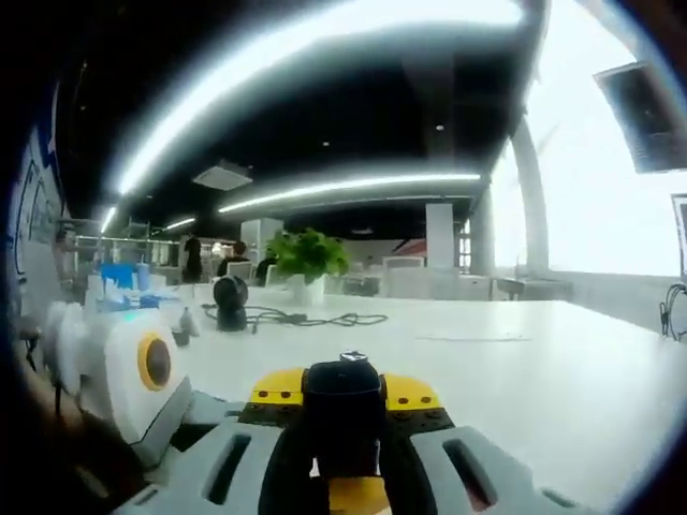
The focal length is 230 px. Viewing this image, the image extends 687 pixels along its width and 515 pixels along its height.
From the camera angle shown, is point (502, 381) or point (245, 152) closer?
point (502, 381)

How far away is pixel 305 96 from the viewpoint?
1797 millimetres

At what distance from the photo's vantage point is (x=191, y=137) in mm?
2035

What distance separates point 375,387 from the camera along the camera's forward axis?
79mm

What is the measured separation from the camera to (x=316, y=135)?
2.55 metres

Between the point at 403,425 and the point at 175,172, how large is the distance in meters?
4.31

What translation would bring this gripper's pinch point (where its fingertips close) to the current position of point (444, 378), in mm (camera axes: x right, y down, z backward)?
(126, 118, -165)

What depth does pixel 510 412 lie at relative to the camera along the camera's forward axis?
175 millimetres

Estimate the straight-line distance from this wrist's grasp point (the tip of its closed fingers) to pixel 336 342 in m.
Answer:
0.36

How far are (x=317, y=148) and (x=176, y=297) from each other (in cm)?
287.7

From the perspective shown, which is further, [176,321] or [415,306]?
[415,306]

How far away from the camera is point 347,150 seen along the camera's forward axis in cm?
294.9

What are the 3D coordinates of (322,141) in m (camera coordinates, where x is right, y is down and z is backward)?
(-0.417, -1.620, -2.676)

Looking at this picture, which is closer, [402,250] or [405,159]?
[405,159]

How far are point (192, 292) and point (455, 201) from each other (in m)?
4.91

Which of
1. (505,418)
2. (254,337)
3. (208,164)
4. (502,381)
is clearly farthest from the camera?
(208,164)

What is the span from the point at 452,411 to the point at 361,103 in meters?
2.57

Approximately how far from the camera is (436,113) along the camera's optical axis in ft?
6.61

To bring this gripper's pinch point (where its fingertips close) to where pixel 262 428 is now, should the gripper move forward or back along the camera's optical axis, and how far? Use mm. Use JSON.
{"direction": "back", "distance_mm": 75}

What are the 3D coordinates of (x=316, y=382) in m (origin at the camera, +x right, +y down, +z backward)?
(-0.015, 0.048, -0.082)

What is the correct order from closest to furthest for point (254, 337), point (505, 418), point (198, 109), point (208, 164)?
1. point (505, 418)
2. point (254, 337)
3. point (198, 109)
4. point (208, 164)

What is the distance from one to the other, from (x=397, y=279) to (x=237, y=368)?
1381mm

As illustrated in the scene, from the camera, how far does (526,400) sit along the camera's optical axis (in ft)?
0.61

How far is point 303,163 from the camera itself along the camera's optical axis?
3.25 meters

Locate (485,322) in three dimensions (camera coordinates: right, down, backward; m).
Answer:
(0.381, 0.171, -0.564)

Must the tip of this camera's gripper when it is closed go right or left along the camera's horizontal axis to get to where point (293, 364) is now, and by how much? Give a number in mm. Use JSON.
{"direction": "left", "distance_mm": 113}

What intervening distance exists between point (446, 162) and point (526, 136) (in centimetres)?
174.7
